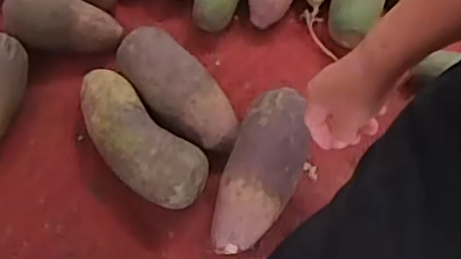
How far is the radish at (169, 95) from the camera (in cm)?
66.5
